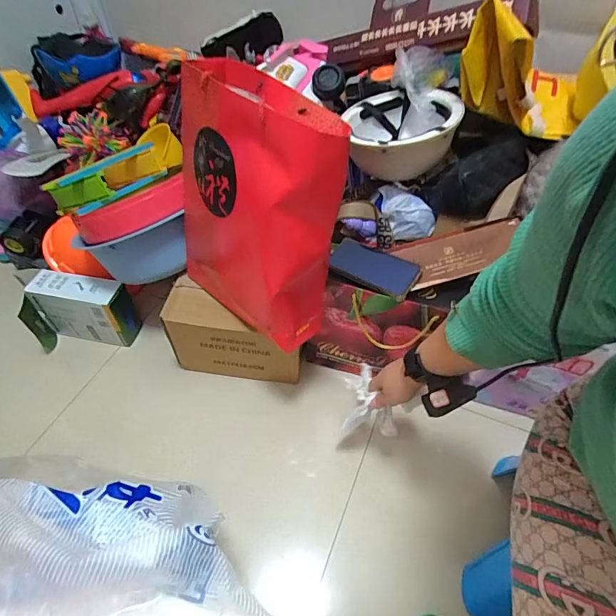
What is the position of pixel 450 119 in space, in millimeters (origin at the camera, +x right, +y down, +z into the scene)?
(250, -331, 722)

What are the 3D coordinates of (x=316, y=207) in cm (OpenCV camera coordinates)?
(1.1, -12.8, 52.3)

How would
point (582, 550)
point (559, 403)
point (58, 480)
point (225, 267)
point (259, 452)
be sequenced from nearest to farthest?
1. point (582, 550)
2. point (559, 403)
3. point (58, 480)
4. point (225, 267)
5. point (259, 452)

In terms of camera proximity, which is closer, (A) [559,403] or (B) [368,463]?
(A) [559,403]

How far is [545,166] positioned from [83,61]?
1.214m

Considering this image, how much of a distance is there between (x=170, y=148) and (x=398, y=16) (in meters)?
0.574

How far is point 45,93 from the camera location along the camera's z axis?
1208mm

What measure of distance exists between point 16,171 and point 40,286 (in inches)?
12.00

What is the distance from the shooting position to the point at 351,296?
2.413ft

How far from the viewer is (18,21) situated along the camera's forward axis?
1.239 metres

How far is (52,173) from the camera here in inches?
39.39

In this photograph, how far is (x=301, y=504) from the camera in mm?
853

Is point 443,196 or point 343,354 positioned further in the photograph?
point 343,354

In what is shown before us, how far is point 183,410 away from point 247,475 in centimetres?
19.2

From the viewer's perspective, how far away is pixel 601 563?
30.7 centimetres

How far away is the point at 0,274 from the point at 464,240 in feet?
3.779

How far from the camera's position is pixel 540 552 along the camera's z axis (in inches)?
13.58

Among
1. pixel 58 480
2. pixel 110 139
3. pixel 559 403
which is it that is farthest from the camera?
pixel 110 139

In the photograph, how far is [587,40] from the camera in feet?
3.134

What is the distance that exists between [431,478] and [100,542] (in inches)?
23.95

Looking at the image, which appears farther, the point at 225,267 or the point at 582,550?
the point at 225,267

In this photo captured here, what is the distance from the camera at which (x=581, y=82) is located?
714 mm

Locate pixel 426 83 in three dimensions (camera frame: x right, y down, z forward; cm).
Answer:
(23.0, -43.5, 79.8)
